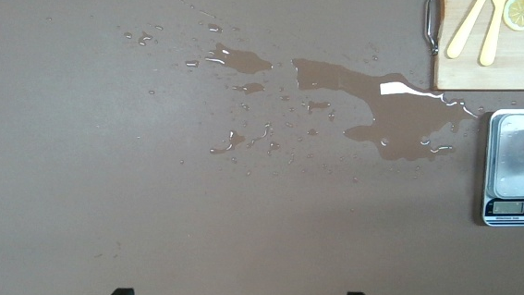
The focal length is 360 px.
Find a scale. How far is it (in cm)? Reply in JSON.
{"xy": [520, 183], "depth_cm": 60.2}
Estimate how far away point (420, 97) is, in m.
0.617
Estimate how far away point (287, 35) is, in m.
0.601
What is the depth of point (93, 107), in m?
0.613
